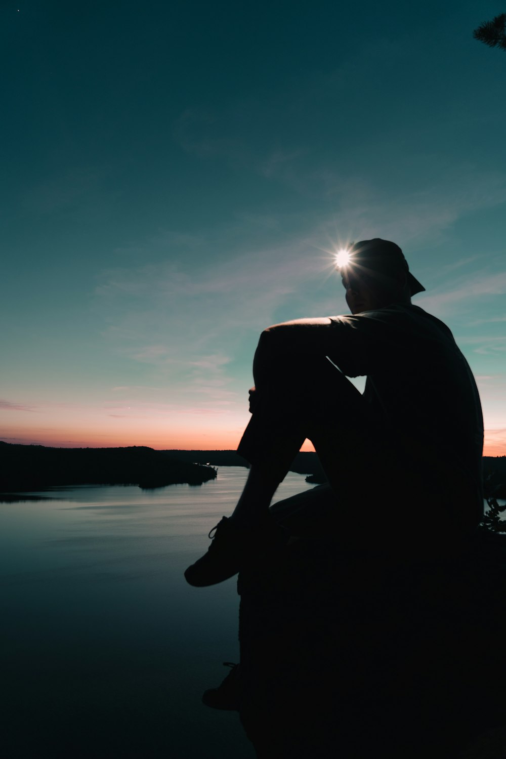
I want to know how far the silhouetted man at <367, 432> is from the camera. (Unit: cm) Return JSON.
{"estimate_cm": 106.8}
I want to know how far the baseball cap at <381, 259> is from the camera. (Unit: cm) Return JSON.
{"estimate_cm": 148.0}
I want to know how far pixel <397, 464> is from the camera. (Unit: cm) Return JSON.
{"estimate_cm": 104.7}
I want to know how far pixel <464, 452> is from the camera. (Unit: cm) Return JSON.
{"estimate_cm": 106.0}
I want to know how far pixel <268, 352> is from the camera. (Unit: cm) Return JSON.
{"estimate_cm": 111.5}
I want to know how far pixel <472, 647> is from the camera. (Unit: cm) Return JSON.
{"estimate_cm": 115.1}
